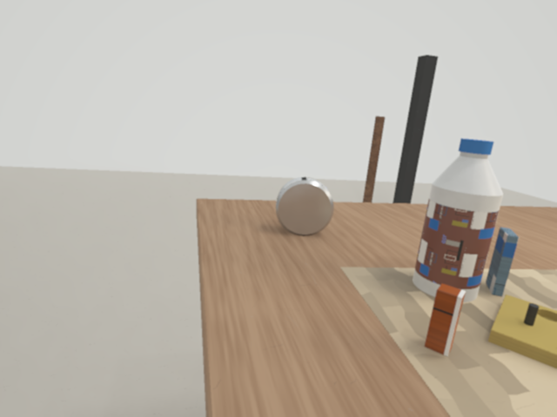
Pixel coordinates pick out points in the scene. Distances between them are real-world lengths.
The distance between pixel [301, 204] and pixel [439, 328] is 27 centimeters.
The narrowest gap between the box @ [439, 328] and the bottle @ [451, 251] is 9 centimeters.
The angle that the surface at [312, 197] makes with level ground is 90°.
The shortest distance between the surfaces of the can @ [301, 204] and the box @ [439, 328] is 24 centimeters.
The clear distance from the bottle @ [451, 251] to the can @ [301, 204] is 14 centimeters.
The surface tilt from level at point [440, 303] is 90°.
